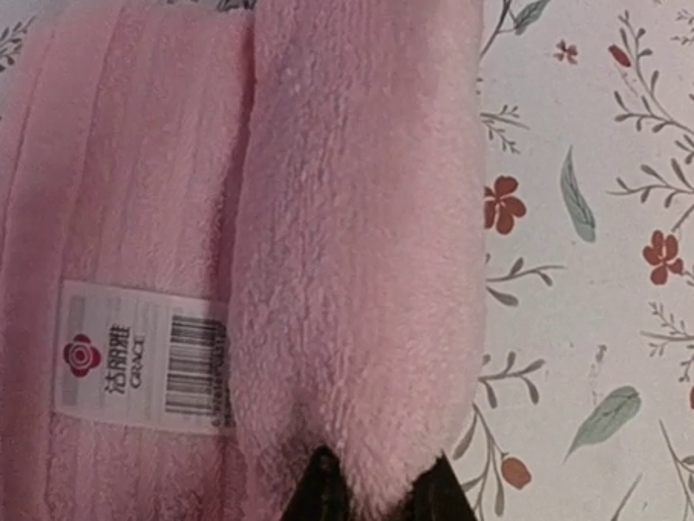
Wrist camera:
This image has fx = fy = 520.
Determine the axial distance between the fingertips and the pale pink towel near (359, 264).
about 1.1 centimeters
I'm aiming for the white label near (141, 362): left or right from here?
left
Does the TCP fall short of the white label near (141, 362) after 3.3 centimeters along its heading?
no
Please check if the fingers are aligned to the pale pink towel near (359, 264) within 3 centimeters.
no
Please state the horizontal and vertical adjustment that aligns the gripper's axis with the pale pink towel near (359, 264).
left 0.3 centimeters; up 4.1 centimeters
